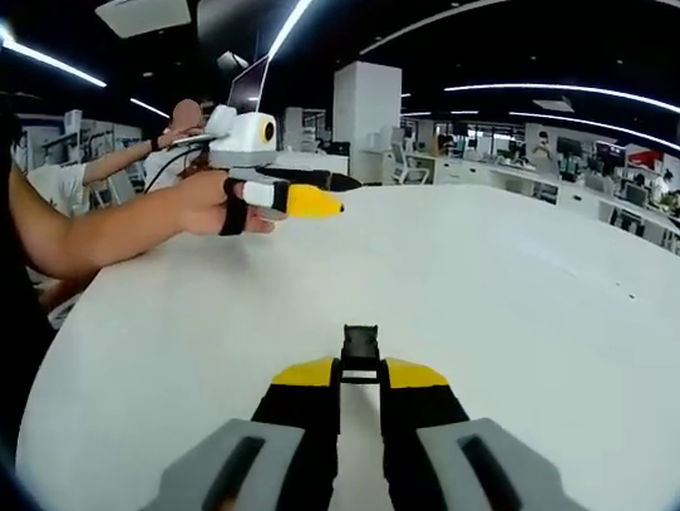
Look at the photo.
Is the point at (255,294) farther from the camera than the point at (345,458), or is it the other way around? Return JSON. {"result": "point at (255,294)"}
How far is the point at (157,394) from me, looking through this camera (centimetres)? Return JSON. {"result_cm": 11}
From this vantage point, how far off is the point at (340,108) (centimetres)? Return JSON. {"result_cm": 485}
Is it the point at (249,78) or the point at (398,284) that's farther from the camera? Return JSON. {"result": "point at (249,78)"}
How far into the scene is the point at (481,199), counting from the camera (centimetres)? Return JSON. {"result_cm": 72}
